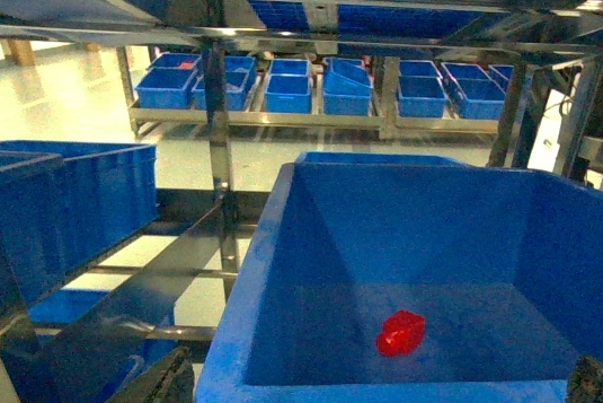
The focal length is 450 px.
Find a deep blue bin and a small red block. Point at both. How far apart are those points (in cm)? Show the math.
Deep blue bin: at (532, 270), depth ≈ 61.0 cm
Small red block: at (402, 331), depth ≈ 48.7 cm
Gap in the image plane ≈ 20.6 cm
Depth gap = 61.0 − 48.7 = 12.3 cm
Straight-line distance = √(gap in the image plane² + depth gap²) = √(20.6² + 12.3²) = 24.0 cm
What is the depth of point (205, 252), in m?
0.89
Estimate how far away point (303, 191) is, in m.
0.59
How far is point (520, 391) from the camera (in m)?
0.17
